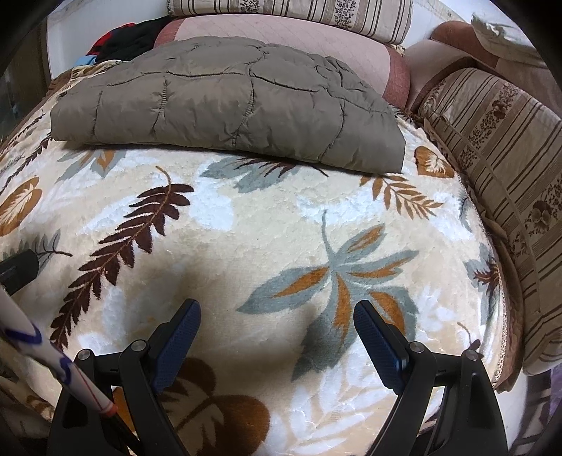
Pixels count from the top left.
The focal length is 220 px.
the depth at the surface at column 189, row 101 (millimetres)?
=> 173 millimeters
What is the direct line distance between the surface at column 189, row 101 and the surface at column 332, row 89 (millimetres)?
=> 169 millimeters
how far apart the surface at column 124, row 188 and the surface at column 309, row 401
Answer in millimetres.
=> 258 millimeters
